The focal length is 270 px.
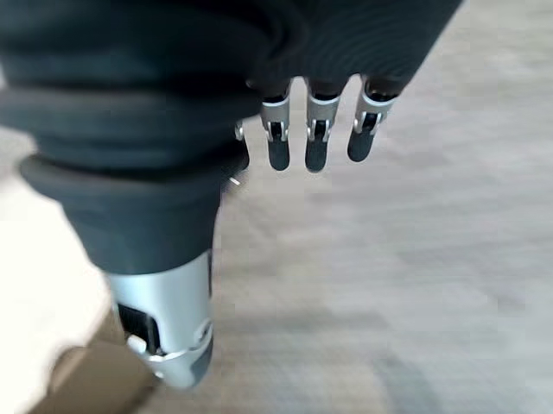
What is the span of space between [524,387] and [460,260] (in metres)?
0.254

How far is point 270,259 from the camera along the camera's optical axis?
721 millimetres

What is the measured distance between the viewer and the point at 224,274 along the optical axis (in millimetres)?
725

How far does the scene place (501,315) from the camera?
1.775 ft

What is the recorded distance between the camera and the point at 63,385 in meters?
0.422

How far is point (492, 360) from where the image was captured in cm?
50.5

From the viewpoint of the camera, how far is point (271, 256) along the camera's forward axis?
0.725 metres

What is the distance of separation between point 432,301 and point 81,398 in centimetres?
69.8

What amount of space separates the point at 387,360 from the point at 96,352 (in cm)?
54.2

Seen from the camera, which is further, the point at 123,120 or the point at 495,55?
the point at 495,55

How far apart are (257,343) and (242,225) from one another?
327 mm

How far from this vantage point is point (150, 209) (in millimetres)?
56

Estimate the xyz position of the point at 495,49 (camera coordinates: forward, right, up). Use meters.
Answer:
(0.963, 0.836, 0.616)

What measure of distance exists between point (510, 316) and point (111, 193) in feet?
2.424

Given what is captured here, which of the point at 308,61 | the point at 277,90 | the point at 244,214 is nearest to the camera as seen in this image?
the point at 308,61

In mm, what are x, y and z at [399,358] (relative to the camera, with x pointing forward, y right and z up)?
(541, 271, -277)

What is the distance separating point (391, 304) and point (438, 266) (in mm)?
145

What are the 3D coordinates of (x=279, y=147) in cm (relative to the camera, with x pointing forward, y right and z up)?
(16.8, 1.0, 4.5)

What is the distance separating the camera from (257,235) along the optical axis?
2.531 feet

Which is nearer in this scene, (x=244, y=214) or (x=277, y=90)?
(x=277, y=90)

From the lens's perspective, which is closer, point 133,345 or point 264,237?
point 133,345

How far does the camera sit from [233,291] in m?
0.695

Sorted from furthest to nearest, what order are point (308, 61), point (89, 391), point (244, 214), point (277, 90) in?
point (244, 214)
point (89, 391)
point (277, 90)
point (308, 61)
